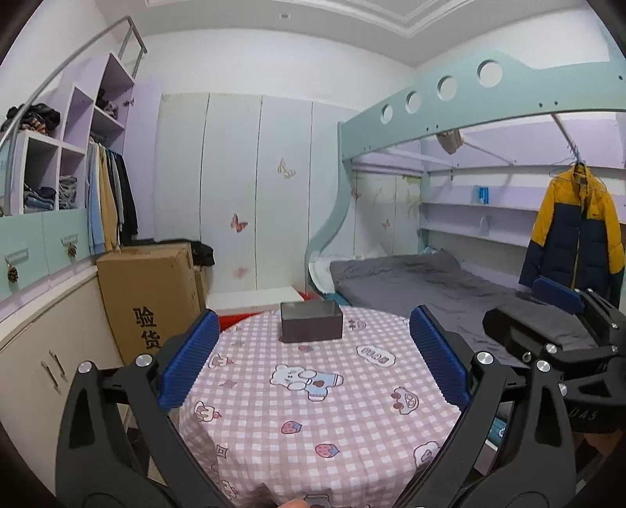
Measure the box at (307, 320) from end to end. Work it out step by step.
Physical span ≈ 13.9 cm
Edge pixels: (281, 322), (343, 319)
Span in the image = sqrt((343 - 281)^2 + (322 - 319)^2) = 62 px
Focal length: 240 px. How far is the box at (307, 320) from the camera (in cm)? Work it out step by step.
Distance = focal length * physical span / span in the image = 240 * 13.9 / 62 = 53.8 cm
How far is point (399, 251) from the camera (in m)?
2.104
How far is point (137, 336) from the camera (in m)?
0.824
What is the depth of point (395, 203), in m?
2.028
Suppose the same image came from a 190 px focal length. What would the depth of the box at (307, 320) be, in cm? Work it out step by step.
Distance = focal length * physical span / span in the image = 190 * 13.9 / 62 = 42.6 cm
